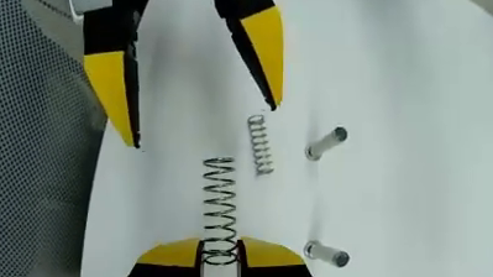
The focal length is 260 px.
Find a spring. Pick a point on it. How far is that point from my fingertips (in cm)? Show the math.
Where the fingertips would meet: pixel (218, 248), depth ≈ 12.5 cm
Spring: pixel (257, 130), depth ≈ 23.6 cm
Ahead = object depth − fingertip depth = 23.6 − 12.5 = 11.1 cm
Right of the fingertips ≈ 3.8 cm
Down from the fingertips ≈ -6.0 cm
Distance = √(ahead² + right² + down²) = √(11.1² + 3.8² + (-6.0)²) = 13.2 cm
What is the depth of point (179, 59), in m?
0.263
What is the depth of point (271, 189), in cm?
21.9
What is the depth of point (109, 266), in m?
0.197
